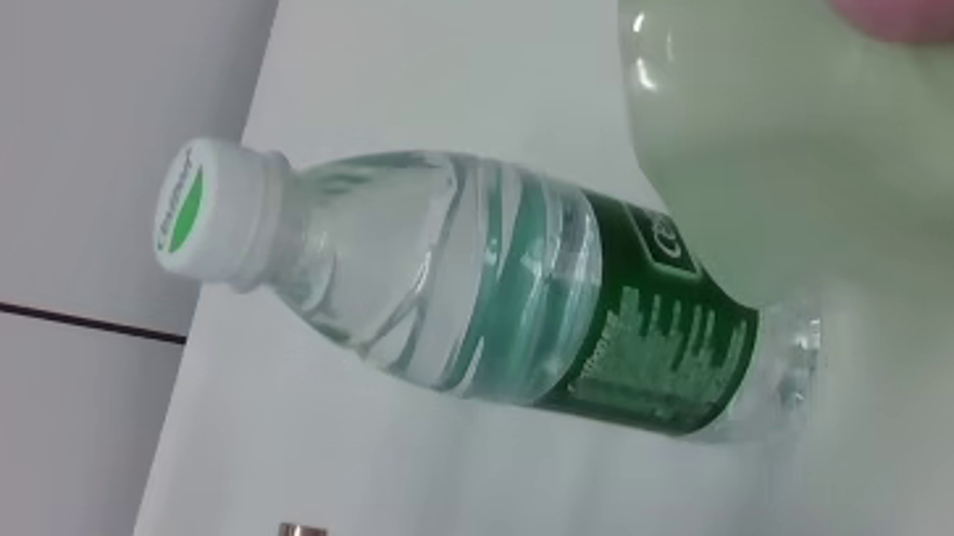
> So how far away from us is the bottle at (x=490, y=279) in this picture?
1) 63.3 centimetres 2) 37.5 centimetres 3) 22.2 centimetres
2)
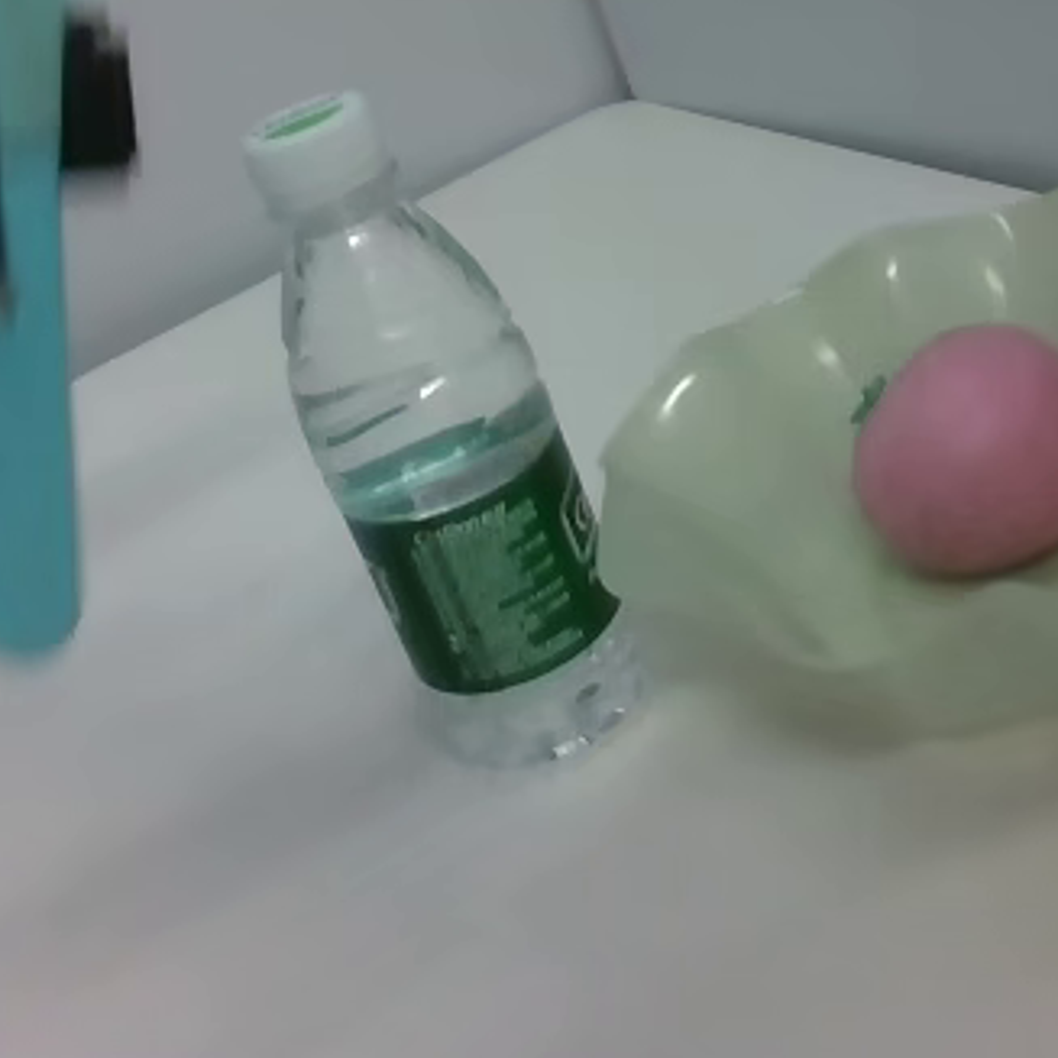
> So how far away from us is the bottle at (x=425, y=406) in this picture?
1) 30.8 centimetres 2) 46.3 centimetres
2)
